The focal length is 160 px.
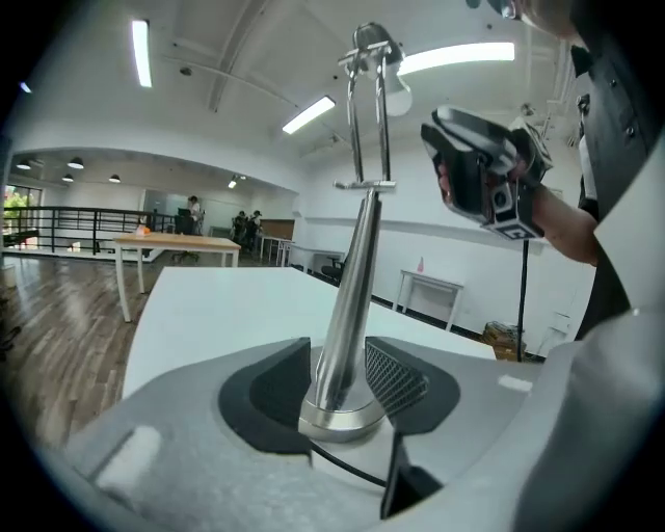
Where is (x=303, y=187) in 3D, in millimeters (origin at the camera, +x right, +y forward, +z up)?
(-858, 4130, 2060)

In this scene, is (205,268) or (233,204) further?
(233,204)

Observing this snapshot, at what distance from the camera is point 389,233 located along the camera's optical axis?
8.831ft

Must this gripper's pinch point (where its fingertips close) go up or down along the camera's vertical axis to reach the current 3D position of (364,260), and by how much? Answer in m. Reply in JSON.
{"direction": "up", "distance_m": 0.054}

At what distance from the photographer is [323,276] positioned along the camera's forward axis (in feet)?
11.983

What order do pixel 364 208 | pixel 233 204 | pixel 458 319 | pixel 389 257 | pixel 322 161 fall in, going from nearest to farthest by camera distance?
pixel 364 208 → pixel 458 319 → pixel 389 257 → pixel 322 161 → pixel 233 204

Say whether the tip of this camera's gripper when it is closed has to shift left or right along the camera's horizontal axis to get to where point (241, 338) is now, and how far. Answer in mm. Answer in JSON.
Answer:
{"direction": "left", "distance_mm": 176}

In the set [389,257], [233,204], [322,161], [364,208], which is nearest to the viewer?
[364,208]

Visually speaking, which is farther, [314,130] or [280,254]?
[280,254]

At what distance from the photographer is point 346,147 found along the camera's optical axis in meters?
3.102

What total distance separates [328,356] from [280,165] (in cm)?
441.4

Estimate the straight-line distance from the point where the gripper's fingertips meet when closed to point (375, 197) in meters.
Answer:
0.126

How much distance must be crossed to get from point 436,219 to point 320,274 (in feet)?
8.991

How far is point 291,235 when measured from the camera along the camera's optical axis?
4.616 metres

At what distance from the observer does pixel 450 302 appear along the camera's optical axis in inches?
79.43

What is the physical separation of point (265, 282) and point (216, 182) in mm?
5980

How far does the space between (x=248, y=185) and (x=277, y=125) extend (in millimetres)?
2927

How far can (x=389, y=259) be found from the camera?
8.830ft

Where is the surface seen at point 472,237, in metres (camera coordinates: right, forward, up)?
(1.972, 1.812, 0.334)

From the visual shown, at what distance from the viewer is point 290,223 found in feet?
15.335

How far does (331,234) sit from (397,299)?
212.5 centimetres

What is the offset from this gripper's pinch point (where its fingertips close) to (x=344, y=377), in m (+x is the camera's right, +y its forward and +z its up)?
(0.003, 0.040, -0.077)

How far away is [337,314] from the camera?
15.5 centimetres

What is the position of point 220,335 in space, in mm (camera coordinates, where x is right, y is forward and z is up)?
(-205, 232, -135)

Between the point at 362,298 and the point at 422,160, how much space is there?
2.988m

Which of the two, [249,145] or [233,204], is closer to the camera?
[249,145]

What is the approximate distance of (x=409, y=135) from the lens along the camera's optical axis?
87.38 inches
